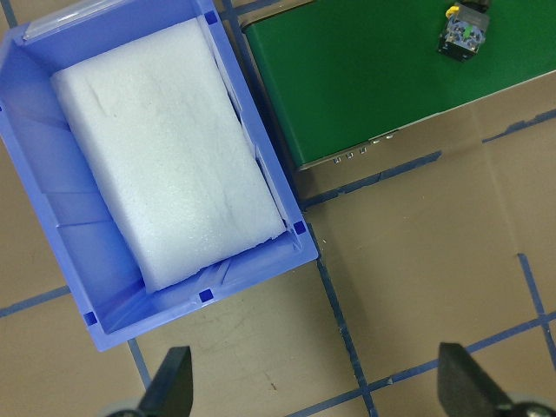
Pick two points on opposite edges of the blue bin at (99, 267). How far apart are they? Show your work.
Physical size ≈ 20.3 cm
Opposite edges: (30, 201), (255, 107)
Size in pixels = √((255 - 30)² + (201 - 107)²) = 244 px
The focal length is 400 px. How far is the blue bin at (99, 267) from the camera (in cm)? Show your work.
Depth = focal length · physical size / size in pixels = 400 · 20.3 / 244 = 33.3 cm
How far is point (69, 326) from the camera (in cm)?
46.2
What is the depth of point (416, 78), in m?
0.408
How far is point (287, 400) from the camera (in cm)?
48.1
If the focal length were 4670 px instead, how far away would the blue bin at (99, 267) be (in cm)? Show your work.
Depth = focal length · physical size / size in pixels = 4670 · 20.3 / 244 = 388.5 cm
